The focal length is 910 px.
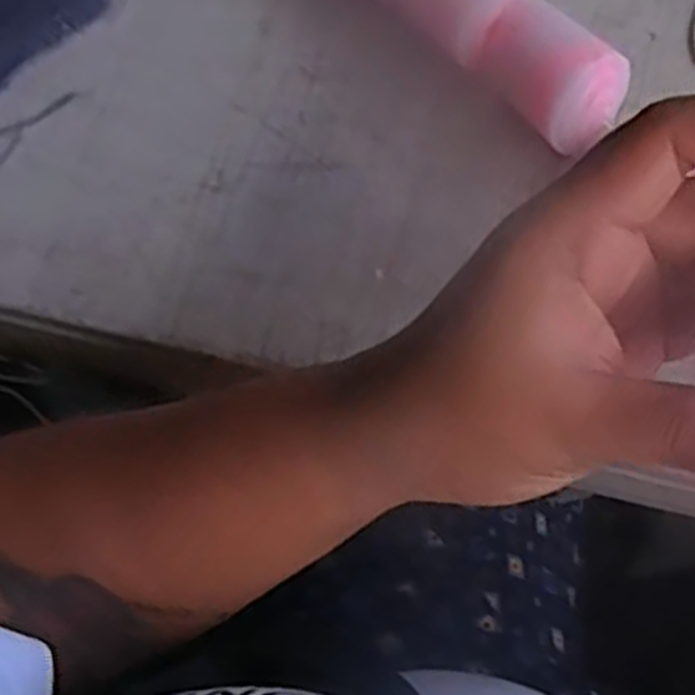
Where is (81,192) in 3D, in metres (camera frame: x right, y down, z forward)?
(-0.099, -0.056, 0.399)

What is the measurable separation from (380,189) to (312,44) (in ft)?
0.224

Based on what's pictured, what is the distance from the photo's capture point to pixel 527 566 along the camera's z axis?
47.4cm

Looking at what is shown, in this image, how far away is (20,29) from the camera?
1.349 ft

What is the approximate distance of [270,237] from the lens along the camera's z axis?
376mm

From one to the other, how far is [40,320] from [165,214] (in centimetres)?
6.2

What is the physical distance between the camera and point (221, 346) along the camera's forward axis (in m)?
0.367

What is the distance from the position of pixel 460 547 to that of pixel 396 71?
22.2 cm

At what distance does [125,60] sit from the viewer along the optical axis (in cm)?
41.5

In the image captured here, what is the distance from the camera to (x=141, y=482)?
0.282 meters

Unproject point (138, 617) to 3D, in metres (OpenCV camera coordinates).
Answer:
(-0.064, 0.086, 0.293)

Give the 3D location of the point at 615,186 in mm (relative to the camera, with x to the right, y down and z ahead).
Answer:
(61, -35, 206)

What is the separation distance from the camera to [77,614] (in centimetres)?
29.1

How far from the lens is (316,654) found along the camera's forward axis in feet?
1.402

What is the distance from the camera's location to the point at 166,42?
1.347 ft

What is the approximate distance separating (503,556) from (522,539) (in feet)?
0.058
